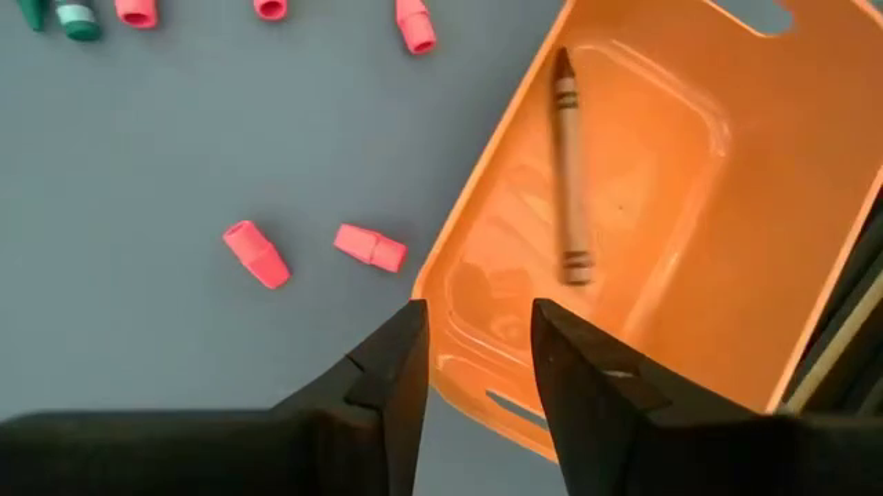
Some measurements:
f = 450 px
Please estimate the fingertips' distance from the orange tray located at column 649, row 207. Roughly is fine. roughly 4in
